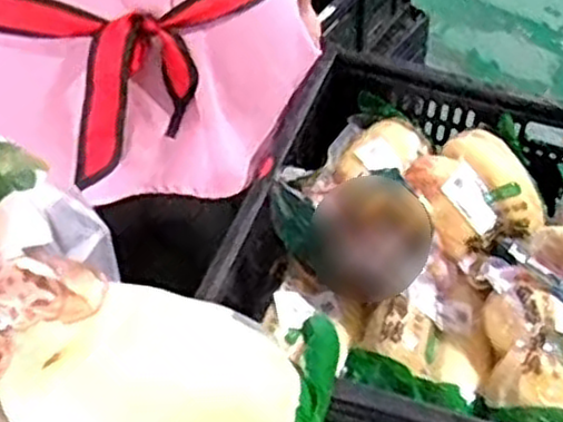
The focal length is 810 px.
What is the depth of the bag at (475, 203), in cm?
82.5
